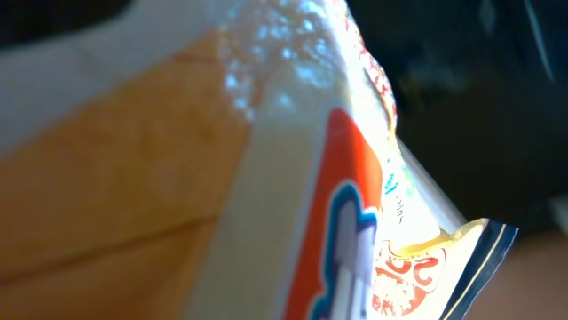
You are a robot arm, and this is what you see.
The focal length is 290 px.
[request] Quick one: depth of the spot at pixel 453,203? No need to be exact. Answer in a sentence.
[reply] The camera sees the spot at pixel 453,203 at a depth of 848 mm.
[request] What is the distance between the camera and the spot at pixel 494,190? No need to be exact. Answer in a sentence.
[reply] The scene depth at the spot at pixel 494,190 is 811 mm.
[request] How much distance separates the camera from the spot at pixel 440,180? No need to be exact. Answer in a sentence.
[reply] The spot at pixel 440,180 has a depth from the camera of 851 mm.
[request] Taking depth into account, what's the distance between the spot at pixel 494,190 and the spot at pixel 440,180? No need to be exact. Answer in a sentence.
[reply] The estimated distance from the spot at pixel 440,180 to the spot at pixel 494,190 is 142 mm.
